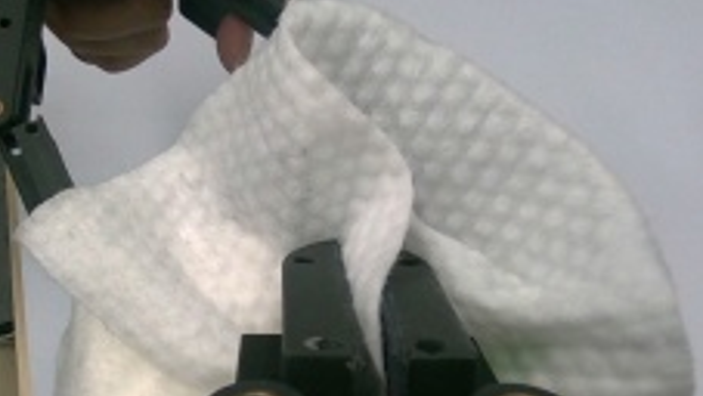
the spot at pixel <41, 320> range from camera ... 33.6 centimetres.
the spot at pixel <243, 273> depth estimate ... 11.7 centimetres.
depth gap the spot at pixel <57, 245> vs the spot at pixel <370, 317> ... 2.8 centimetres.
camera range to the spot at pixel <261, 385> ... 7.1 centimetres.
